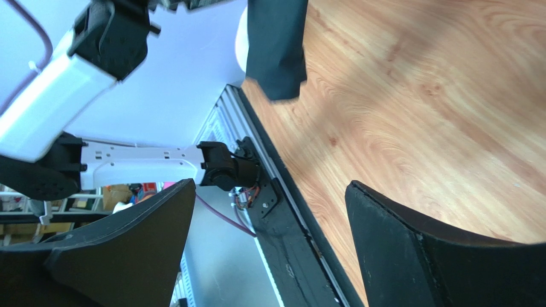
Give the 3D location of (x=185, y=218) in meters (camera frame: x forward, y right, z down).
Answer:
(0.135, -0.041, 0.033)

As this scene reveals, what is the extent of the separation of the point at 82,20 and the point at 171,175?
0.276 meters

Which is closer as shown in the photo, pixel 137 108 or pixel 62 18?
pixel 62 18

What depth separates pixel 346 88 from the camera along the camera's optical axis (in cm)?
47.7

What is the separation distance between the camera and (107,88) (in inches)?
12.54

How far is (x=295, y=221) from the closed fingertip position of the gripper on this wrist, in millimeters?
393

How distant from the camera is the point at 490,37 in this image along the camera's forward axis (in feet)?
1.063

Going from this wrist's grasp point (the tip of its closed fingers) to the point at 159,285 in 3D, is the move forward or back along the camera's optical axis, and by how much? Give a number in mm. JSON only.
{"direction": "back", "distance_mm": 45}

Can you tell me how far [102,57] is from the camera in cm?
28.7

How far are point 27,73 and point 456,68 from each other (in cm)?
79.2

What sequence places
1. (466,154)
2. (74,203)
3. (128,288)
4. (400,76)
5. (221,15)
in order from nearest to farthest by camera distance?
(128,288) < (466,154) < (400,76) < (221,15) < (74,203)

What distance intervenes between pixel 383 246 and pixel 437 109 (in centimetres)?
32.9

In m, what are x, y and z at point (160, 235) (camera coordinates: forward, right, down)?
(0.106, -0.042, 0.032)

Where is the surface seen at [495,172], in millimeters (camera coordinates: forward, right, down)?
(304, 252, 22)

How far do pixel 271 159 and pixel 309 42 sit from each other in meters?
0.258

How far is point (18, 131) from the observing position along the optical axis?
12.93 inches

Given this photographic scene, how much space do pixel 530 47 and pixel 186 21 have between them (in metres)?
0.620

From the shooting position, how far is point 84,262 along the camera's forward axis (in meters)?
0.063

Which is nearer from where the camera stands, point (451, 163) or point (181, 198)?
point (181, 198)

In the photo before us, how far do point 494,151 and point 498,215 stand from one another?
71 mm

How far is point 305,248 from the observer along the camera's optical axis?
19.54 inches

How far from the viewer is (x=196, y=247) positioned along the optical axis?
81.8 centimetres

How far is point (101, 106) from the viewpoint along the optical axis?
70.6 centimetres

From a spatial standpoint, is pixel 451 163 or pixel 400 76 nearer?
pixel 451 163

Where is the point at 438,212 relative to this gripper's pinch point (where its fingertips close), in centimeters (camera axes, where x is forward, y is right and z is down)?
(19.2, 21.2, 5.9)

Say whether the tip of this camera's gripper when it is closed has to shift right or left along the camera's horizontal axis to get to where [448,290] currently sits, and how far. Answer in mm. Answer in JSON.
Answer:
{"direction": "right", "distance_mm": 42}

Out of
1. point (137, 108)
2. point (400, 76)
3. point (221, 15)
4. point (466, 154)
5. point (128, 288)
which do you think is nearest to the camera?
point (128, 288)
